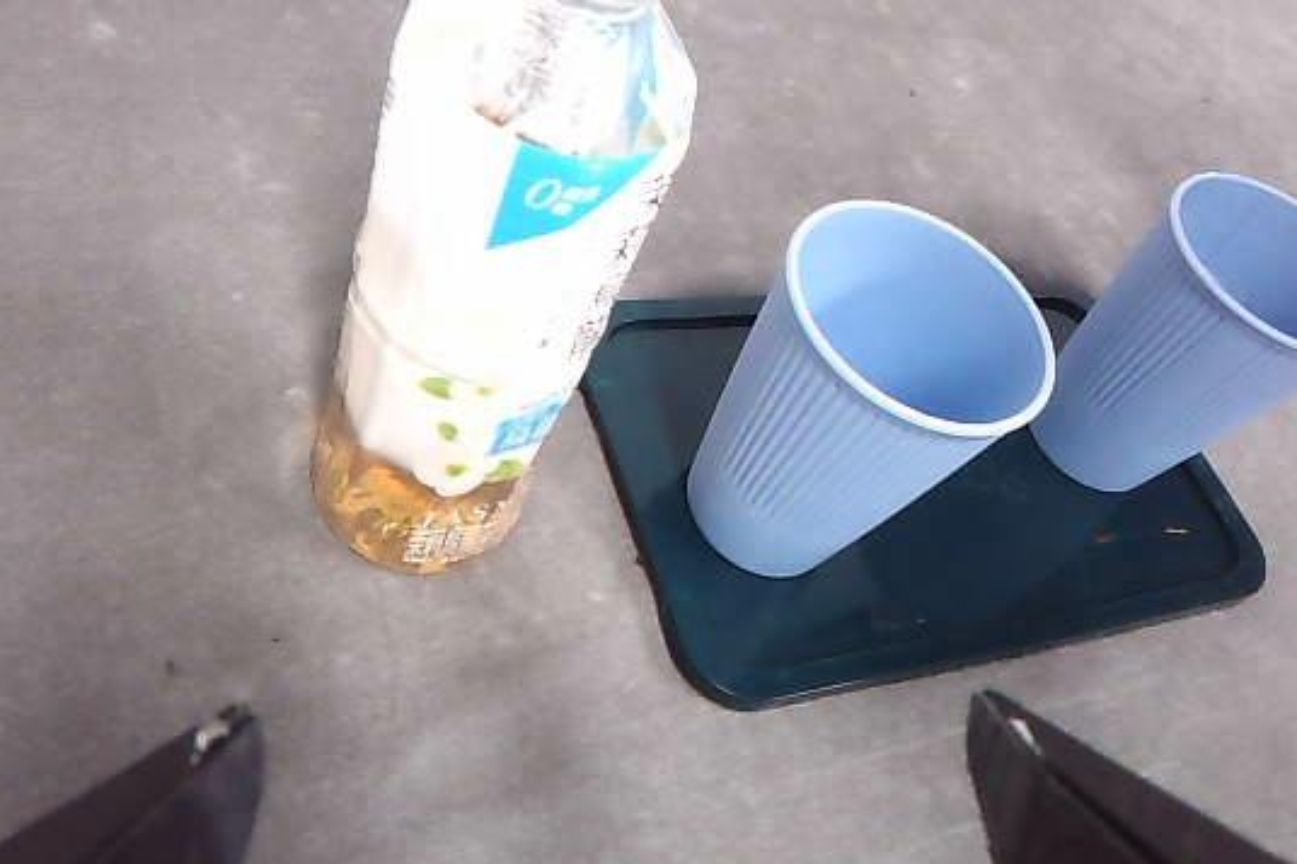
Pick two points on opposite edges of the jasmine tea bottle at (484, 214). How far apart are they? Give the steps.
Real size ≈ 5.9 cm
Endpoints: (368, 191), (639, 245)
Apparent size = √((639 − 368)² + (245 − 191)²) = 276 px
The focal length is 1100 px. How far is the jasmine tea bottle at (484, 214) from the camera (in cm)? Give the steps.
Depth = focal length × real size / apparent size = 1100 × 5.9 / 276 = 23.5 cm
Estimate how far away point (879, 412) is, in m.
0.28
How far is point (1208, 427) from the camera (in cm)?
39.8
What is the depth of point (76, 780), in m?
0.28
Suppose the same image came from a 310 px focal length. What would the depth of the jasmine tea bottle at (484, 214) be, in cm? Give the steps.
Depth = focal length × real size / apparent size = 310 × 5.9 / 276 = 6.6 cm
